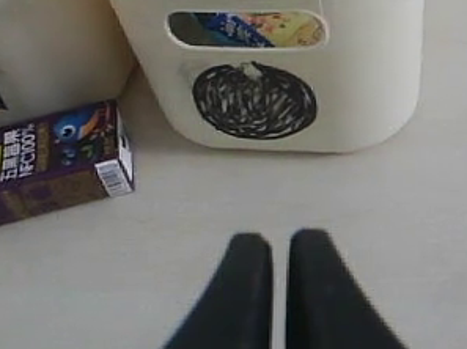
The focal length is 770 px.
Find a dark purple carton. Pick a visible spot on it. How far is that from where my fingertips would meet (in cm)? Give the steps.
Where the fingertips would meet: pixel (280, 283), depth ≈ 12.0 cm
Dark purple carton: pixel (63, 159), depth ≈ 43.2 cm
Ahead = object depth - fingertip depth = 43.2 - 12.0 = 31.2 cm
Right of the fingertips ≈ -12.2 cm
Down from the fingertips ≈ 1.4 cm
Distance = √(ahead² + right² + down²) = √(31.2² + (-12.2)² + 1.4²) = 33.5 cm
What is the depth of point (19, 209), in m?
0.44
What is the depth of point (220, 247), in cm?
41.4
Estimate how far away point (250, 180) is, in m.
0.45
